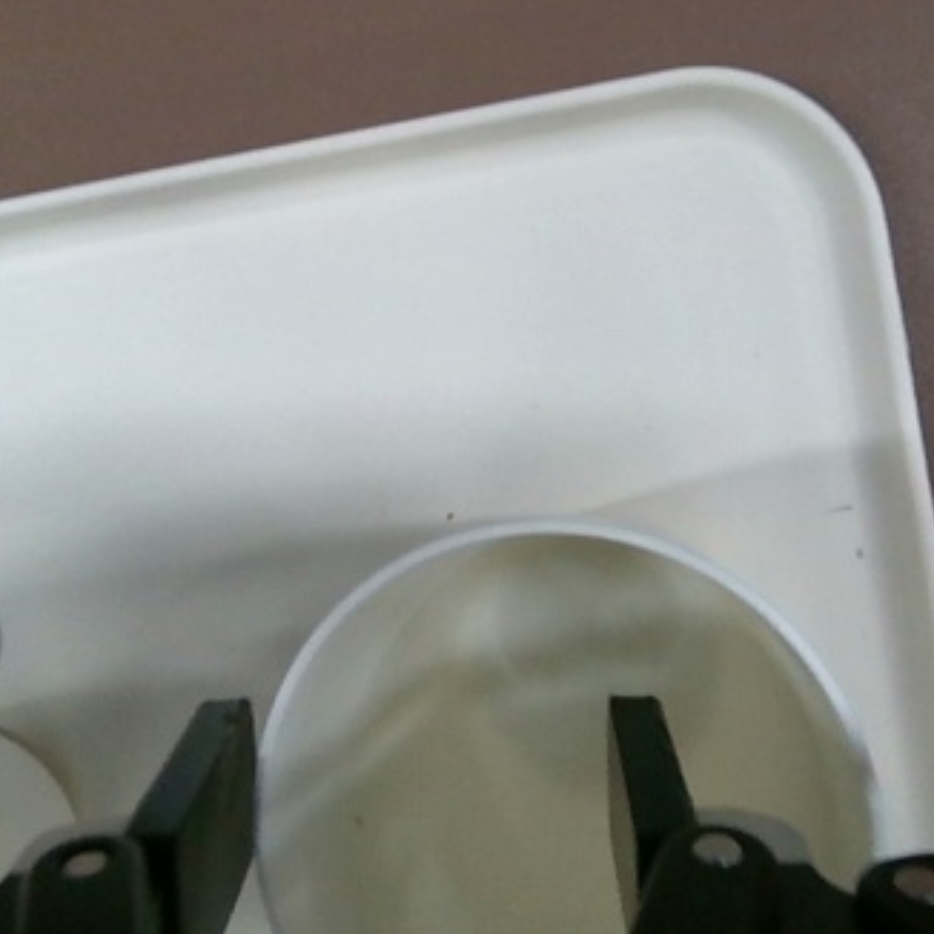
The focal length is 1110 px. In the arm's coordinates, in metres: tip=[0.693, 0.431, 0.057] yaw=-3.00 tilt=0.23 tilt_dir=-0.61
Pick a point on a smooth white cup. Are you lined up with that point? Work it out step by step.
Smooth white cup: pixel (431, 769)
Going straight down, the gripper lands at: (475, 679)
Gap right in the picture: about -0.005 m
Gap up in the picture: about -0.010 m
Picture right, in the arm's axes = (cos(yaw), sin(yaw)) = (cos(-3.00), sin(-3.00)) = (-0.990, -0.141)
Picture up, in the arm's axes = (-sin(yaw), cos(yaw)) = (0.141, -0.990)
Move = gap right * picture right + gap up * picture up = -0.005 * (-0.990, -0.141) + (-0.010) * (0.141, -0.990) = (0.004, 0.011) m
Target = tip + move = (0.693, 0.431) + (0.004, 0.011) = (0.697, 0.442) m
Distance to move = sqrt(0.004^2 + 0.011^2) = 0.012 m
Lined up (within 0.02 m)? 0.012 < 0.02, so yes
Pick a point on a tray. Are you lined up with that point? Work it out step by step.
Tray: pixel (75, 442)
Going straight down, the gripper lands at: (475, 679)
Gap right in the picture: about -0.088 m
Gap up in the picture: about 0.043 m
Picture right, in the arm's axes = (cos(yaw), sin(yaw)) = (cos(-3.00), sin(-3.00)) = (-0.990, -0.141)
Picture up, in the arm's axes = (-sin(yaw), cos(yaw)) = (0.141, -0.990)
Move = gap right * picture right + gap up * picture up = -0.088 * (-0.990, -0.141) + 0.043 * (0.141, -0.990) = (0.093, -0.030) m
Target = tip + move = (0.693, 0.431) + (0.093, -0.030) = (0.786, 0.401) m
Distance to move = sqrt(0.093^2 + (-0.030)^2) = 0.098 m
Lined up (within 0.02 m)? 0.098 >= 0.02, so no
